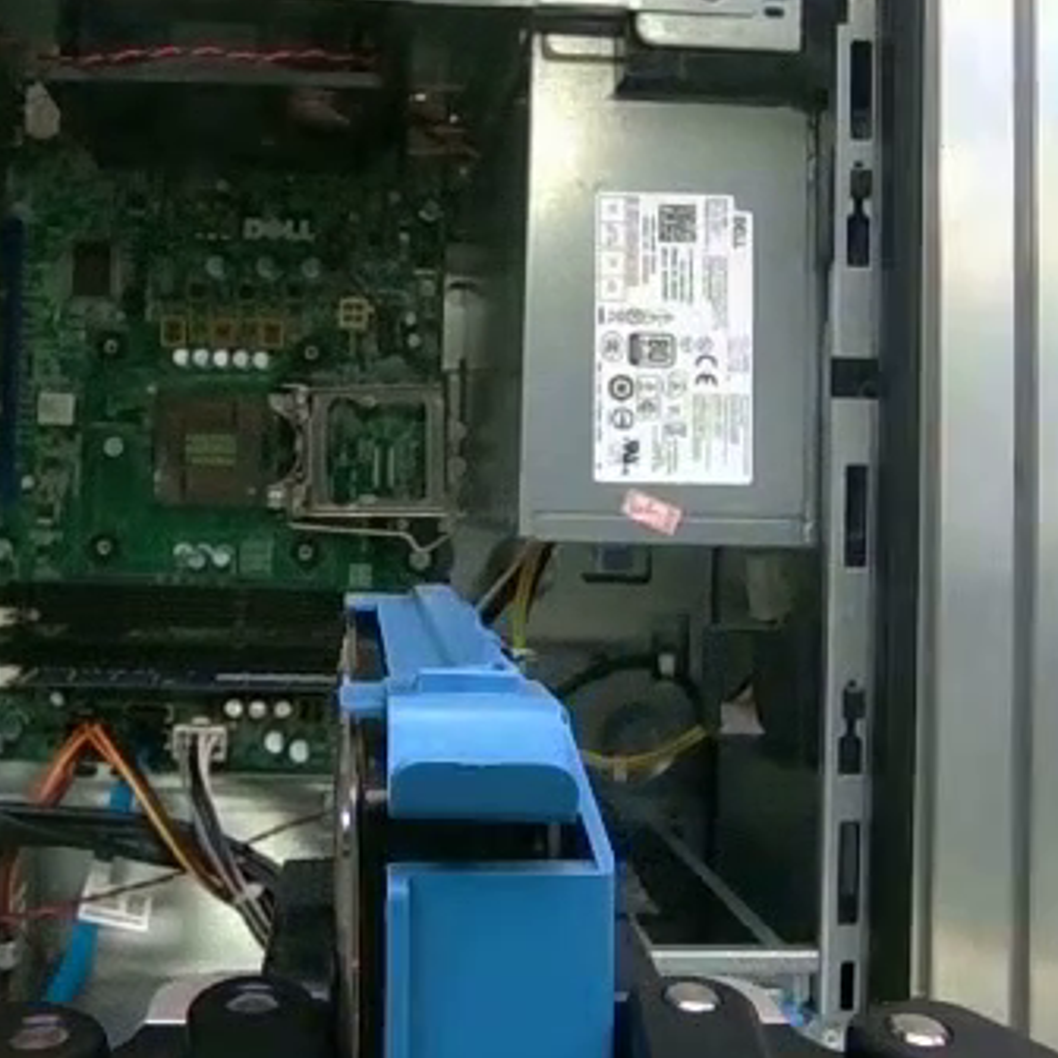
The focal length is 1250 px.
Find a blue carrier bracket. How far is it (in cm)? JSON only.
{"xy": [495, 955], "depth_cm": 11.1}
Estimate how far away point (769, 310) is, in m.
0.333
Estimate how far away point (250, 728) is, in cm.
45.8
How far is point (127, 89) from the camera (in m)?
0.335
